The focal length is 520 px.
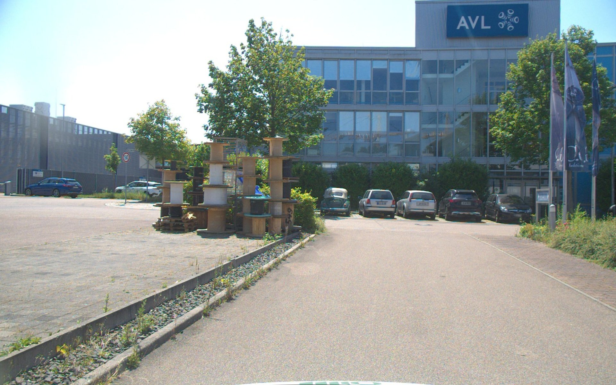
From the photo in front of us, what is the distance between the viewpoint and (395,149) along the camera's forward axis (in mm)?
38050

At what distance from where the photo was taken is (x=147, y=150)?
35.8m

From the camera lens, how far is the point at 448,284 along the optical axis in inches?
342

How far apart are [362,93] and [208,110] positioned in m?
13.6

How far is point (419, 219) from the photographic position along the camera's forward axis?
27.2 m

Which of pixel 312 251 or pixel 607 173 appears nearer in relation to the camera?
pixel 312 251

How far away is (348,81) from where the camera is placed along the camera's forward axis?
43.6m

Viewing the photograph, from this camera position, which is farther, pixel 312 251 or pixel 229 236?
pixel 229 236

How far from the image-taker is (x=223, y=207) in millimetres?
15507

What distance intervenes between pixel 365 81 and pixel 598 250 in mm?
28528

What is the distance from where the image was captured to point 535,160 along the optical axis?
105ft

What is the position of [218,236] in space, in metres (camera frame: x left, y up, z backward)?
(2.70, -1.29, -14.85)

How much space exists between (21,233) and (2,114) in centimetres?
4950

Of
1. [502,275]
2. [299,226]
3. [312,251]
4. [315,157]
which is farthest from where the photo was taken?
[315,157]

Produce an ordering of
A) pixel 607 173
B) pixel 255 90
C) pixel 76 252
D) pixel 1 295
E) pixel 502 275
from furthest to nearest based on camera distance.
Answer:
pixel 607 173
pixel 255 90
pixel 76 252
pixel 502 275
pixel 1 295

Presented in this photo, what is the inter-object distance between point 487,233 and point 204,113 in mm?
16862

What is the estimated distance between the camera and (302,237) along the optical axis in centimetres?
1558

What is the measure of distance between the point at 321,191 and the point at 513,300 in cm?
2661

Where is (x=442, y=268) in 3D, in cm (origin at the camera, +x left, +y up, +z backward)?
(-260, -150, -1036)

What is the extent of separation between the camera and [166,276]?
26.3 ft

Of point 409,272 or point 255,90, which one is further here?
point 255,90

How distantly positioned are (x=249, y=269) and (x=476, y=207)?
2038 centimetres

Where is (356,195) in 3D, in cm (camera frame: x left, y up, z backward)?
(-292, -37, -3445)
